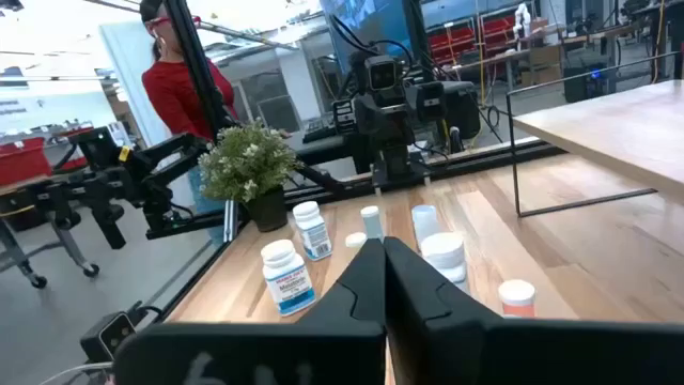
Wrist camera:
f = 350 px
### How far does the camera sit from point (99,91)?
138.8 inches

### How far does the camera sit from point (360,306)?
2.6 inches

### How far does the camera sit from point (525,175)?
24.9 inches

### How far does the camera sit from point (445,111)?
22.0 inches

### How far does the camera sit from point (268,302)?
18.3 inches

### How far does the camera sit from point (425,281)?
3.0 inches

